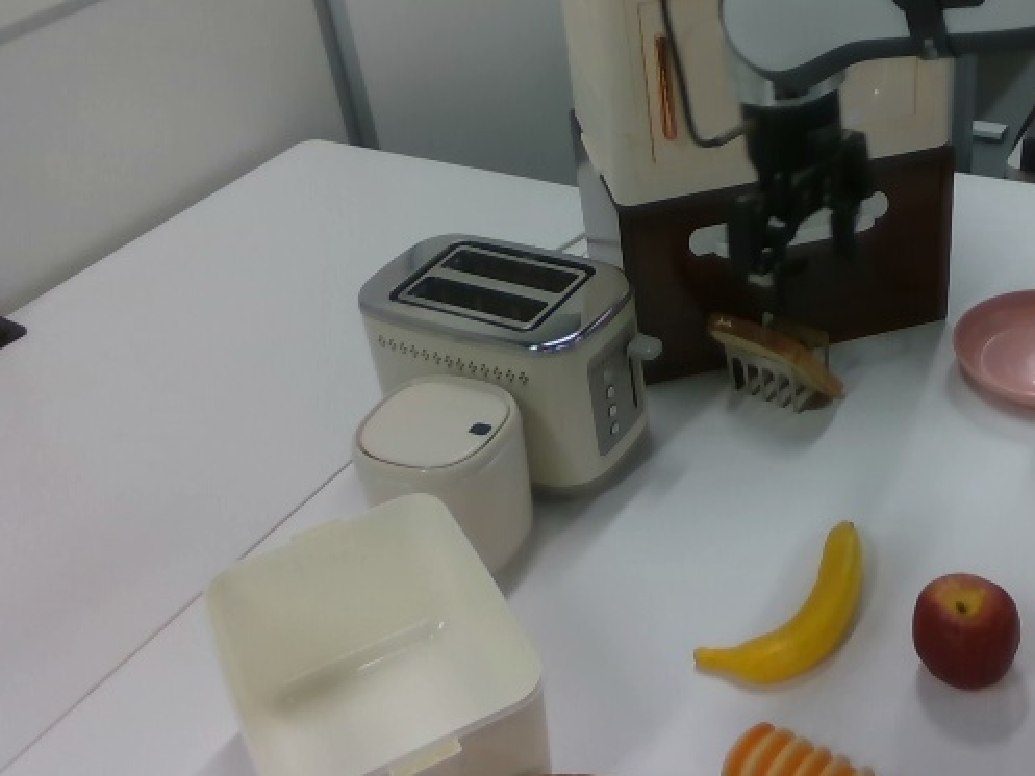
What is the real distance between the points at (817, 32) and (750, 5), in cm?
4.4
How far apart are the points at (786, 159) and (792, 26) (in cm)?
19.6
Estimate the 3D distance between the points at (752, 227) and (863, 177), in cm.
13.1
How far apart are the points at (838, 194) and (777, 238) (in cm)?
6.7
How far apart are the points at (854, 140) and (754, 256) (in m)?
0.134
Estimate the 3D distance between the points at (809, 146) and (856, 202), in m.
0.111
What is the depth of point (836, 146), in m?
0.937
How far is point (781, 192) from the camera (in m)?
0.949
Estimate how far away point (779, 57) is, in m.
0.762
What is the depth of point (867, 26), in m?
0.723
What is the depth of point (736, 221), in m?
0.945
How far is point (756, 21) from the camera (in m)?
0.754
